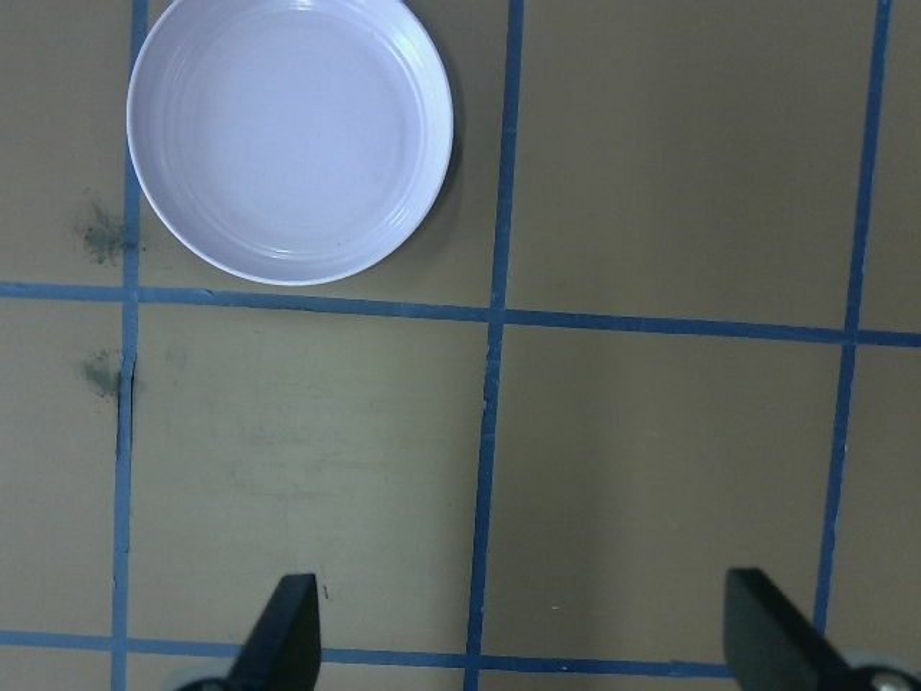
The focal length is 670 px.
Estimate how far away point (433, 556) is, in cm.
45.0
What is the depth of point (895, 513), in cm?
45.7
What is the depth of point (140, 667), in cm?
44.9
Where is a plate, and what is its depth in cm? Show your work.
Location: (292, 121)
Edge pixels: (128, 142), (451, 142)
Apparent size = 451 - 128 = 323 px
Actual size: about 19.5 cm
Distance = focal length * actual size / apparent size = 670 * 19.5 / 323 = 40.4 cm
